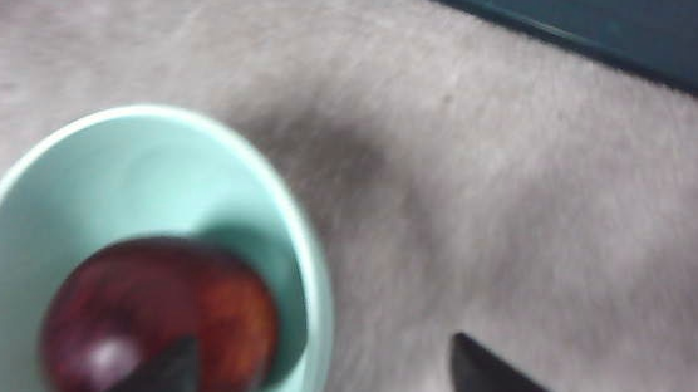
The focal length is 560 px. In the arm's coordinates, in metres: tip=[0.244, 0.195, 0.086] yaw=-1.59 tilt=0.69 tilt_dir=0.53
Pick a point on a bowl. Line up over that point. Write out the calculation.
Bowl: at (314, 282)
Spot straight below the gripper: (400, 347)
Gap right in the image ~ -0.008 m
Gap up in the image ~ 0.017 m
Image right, in the arm's axes = (cos(yaw), sin(yaw)) = (cos(-1.59), sin(-1.59)) = (-0.019, -1.000)
Image up, in the arm's axes = (-sin(yaw), cos(yaw)) = (1.000, -0.019)
Move = gap right * image right + gap up * image up = -0.008 * (-0.019, -1.000) + 0.017 * (1.000, -0.019) = (0.017, 0.008) m
Target = tip + move = (0.244, 0.195) + (0.017, 0.008) = (0.261, 0.203) m
Distance to move = sqrt(0.017**2 + 0.008**2) = 0.019 m
Already lined up (within 0.02 m)? 0.019 < 0.02, so yes
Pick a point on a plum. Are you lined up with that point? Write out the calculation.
Plum: at (155, 324)
Spot straight below the gripper: (400, 347)
Gap right in the image ~ -0.048 m
Gap up in the image ~ 0.006 m
Image right, in the arm's axes = (cos(yaw), sin(yaw)) = (cos(-1.59), sin(-1.59)) = (-0.019, -1.000)
Image up, in the arm's axes = (-sin(yaw), cos(yaw)) = (1.000, -0.019)
Move = gap right * image right + gap up * image up = -0.048 * (-0.019, -1.000) + 0.006 * (1.000, -0.019) = (0.007, 0.048) m
Target = tip + move = (0.244, 0.195) + (0.007, 0.048) = (0.251, 0.243) m
Distance to move = sqrt(0.007**2 + 0.048**2) = 0.049 m
Lined up (within 0.02 m)? 0.049 >= 0.02, so no
